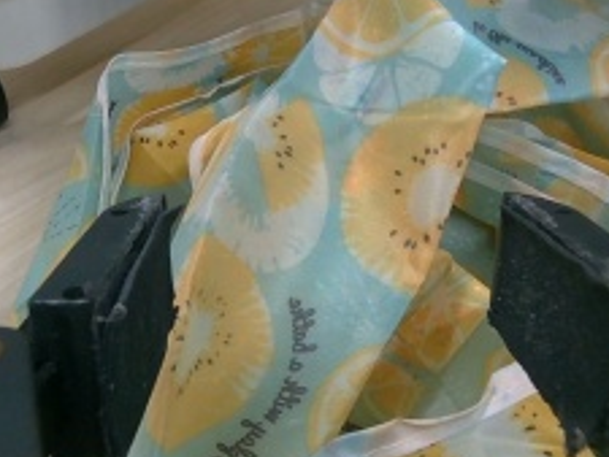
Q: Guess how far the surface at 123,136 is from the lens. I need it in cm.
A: 20.6 centimetres
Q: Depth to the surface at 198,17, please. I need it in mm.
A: 309 millimetres
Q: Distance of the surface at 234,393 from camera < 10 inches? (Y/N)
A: Y
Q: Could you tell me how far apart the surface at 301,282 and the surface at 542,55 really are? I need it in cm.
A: 12.8 centimetres
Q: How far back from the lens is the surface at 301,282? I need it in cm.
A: 14.9 centimetres
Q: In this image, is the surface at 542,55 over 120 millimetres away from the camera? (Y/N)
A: Y
